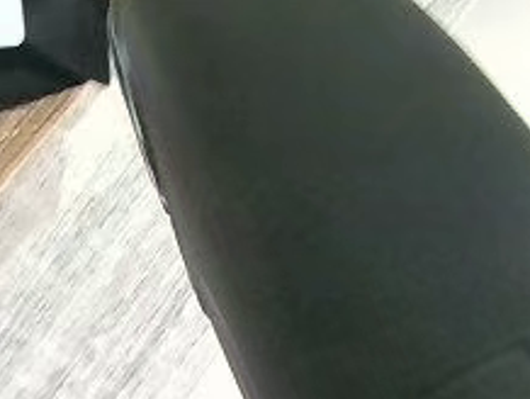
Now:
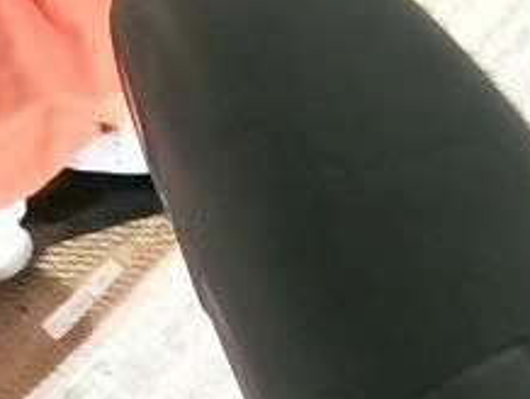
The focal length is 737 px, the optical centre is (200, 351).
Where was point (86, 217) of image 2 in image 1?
out of view
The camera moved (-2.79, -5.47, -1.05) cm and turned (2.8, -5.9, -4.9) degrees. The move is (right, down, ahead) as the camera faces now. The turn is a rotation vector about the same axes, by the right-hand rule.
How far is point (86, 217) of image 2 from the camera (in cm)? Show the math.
Same point in image 1: out of view, so can't triangulate
Estimated depth ≈ 52.8 cm
